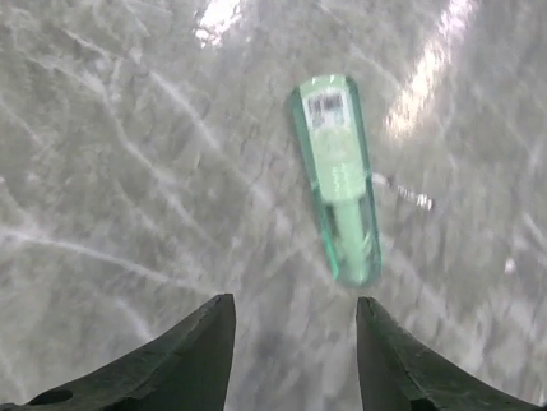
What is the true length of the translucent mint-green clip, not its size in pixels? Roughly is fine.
Roughly 9 cm
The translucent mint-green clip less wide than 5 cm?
Yes
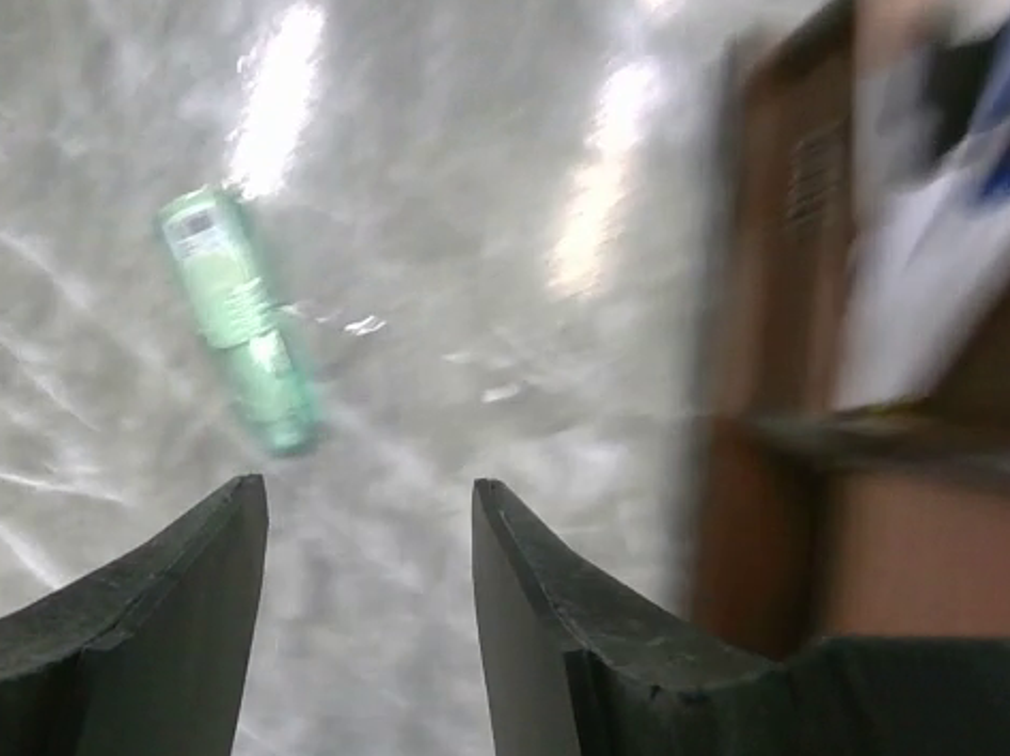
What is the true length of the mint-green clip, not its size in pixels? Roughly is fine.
Roughly 9 cm
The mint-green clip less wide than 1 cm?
No
